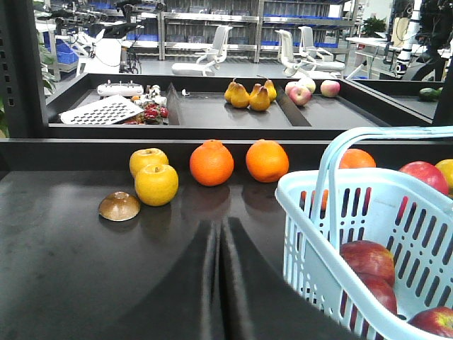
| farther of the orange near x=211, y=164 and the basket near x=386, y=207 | The orange |
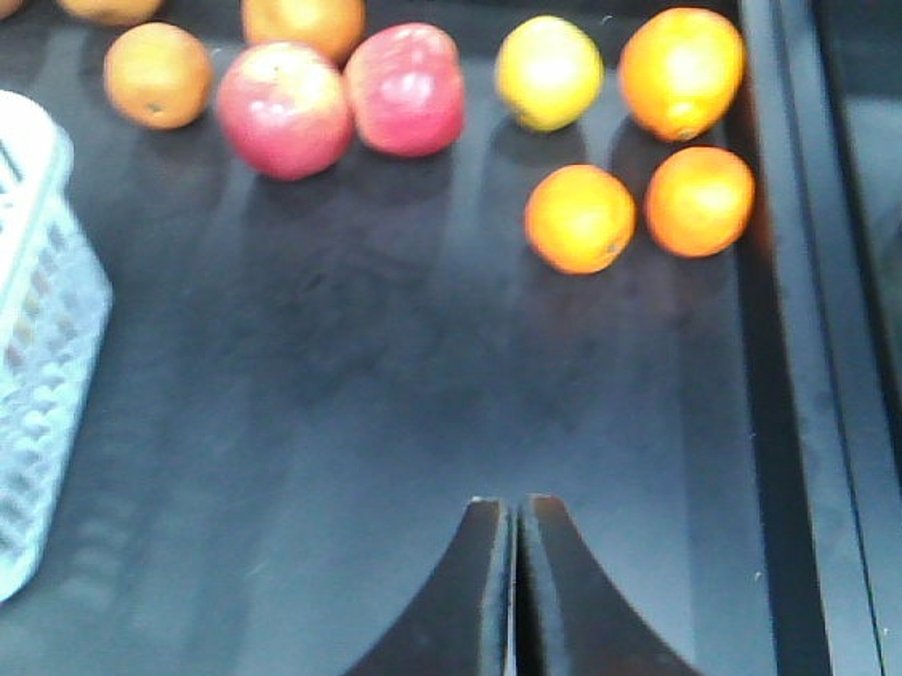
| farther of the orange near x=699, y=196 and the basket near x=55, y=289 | The orange |
